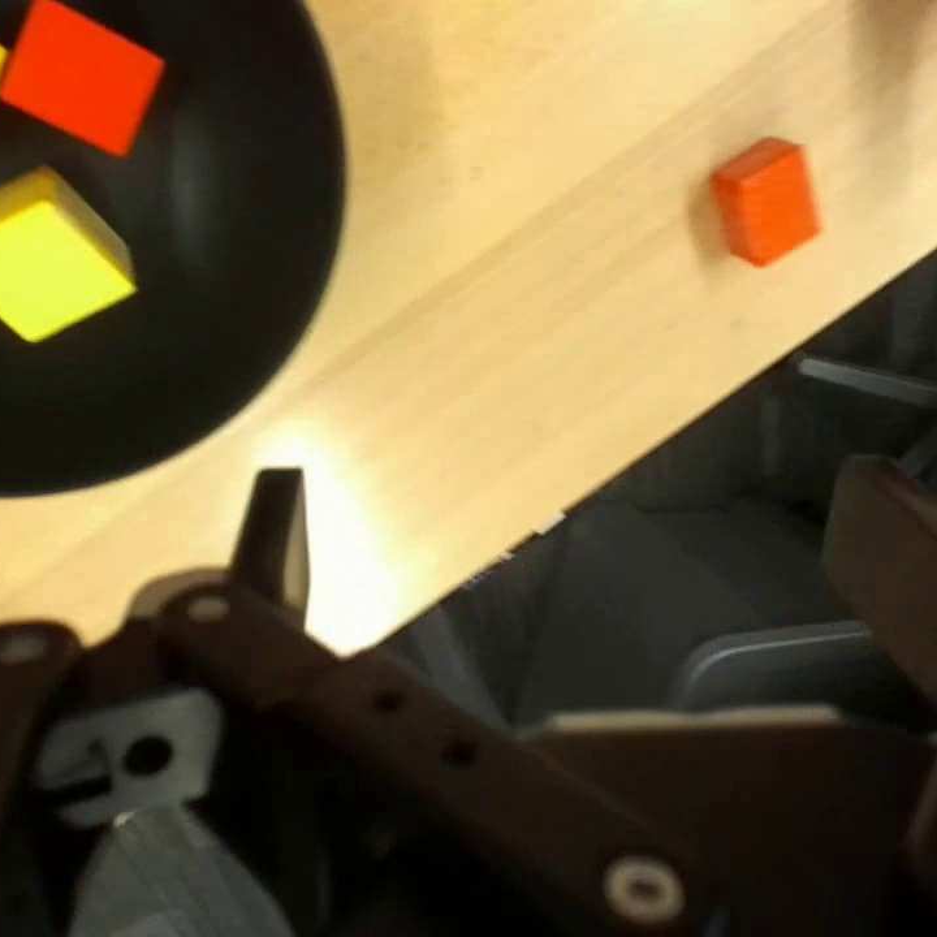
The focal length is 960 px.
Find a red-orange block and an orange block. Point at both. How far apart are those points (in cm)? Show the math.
Red-orange block: pixel (82, 76), depth ≈ 25.7 cm
Orange block: pixel (765, 190), depth ≈ 35.3 cm
Gap in the image plane ≈ 21.6 cm
Depth gap = 35.3 − 25.7 = 9.6 cm
Straight-line distance = √(gap in the image plane² + depth gap²) = √(21.6² + 9.6²) = 23.6 cm
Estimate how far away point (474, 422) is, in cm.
38.6
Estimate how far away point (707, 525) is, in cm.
131.7
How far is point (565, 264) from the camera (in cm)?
36.4
